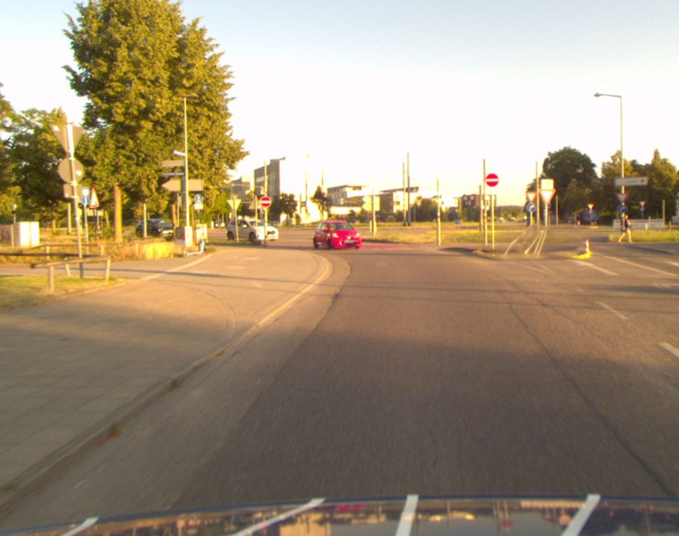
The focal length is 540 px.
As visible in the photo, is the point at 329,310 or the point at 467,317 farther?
the point at 329,310

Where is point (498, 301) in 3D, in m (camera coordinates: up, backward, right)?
(-0.63, -9.95, 3.08)

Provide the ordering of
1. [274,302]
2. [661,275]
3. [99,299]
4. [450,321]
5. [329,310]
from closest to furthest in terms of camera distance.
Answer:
[450,321]
[329,310]
[274,302]
[99,299]
[661,275]

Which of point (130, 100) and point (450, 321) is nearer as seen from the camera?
point (450, 321)

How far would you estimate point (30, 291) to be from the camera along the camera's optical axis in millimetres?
12261

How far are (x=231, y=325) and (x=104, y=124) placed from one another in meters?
20.4

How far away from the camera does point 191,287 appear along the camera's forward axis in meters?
13.4

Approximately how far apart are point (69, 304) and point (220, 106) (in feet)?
55.8

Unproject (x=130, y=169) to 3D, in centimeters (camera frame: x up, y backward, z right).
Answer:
(430, -2419, -869)

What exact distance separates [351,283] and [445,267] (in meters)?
4.57

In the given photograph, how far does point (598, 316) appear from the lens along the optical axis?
805 centimetres

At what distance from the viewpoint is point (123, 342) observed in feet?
25.4

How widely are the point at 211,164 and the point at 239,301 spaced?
29.1 metres

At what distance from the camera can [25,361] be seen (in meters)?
6.76

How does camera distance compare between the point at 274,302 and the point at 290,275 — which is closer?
the point at 274,302

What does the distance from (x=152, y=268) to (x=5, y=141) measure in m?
35.7

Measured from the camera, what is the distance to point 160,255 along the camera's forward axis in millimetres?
22778

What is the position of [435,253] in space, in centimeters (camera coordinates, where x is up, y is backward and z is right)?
(69, -2347, 446)

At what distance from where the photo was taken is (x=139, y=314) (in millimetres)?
9703

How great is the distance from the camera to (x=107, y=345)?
24.6 feet

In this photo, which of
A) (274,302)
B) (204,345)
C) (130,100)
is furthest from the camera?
(130,100)

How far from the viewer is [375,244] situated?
31.1 meters

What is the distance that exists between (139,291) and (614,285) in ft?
35.1
